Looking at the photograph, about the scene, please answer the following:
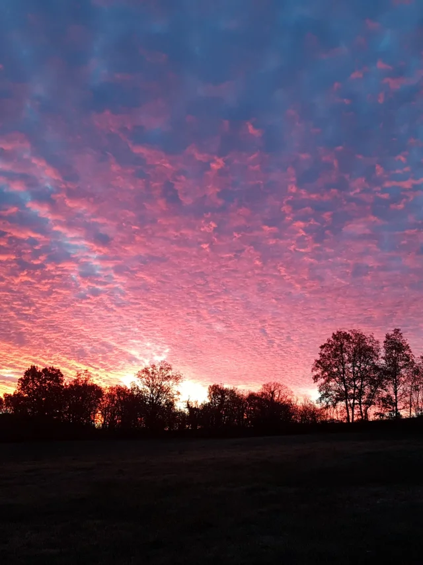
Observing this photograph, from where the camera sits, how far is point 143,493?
25594 millimetres

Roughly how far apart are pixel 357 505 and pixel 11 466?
37.9m

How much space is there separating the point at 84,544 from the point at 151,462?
89.8ft

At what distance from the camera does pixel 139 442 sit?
6962cm

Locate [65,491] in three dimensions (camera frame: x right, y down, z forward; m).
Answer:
(-10.05, 14.36, 27.00)

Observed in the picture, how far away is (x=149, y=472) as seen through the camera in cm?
3412

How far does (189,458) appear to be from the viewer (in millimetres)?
43875

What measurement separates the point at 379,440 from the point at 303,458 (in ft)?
62.1

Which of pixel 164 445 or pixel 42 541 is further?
pixel 164 445

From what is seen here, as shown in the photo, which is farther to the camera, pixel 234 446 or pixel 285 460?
pixel 234 446

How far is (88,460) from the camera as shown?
46.8m

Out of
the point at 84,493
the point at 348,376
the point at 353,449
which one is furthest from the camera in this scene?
the point at 348,376

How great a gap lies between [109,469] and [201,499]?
17090 millimetres

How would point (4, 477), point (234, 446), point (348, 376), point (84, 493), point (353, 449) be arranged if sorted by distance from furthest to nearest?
point (348, 376), point (234, 446), point (353, 449), point (4, 477), point (84, 493)

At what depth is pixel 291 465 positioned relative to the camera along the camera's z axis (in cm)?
3381

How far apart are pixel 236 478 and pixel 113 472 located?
37.9 feet

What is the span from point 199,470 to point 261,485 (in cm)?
855

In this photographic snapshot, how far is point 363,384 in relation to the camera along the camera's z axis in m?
72.6

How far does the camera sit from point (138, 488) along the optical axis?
27234 millimetres

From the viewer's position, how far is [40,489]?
2814cm

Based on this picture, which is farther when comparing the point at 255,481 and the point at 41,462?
the point at 41,462

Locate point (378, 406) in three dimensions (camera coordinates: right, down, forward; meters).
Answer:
(30.71, 22.80, 72.38)

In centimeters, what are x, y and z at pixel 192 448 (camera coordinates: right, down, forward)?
(-280, 2465, 5856)
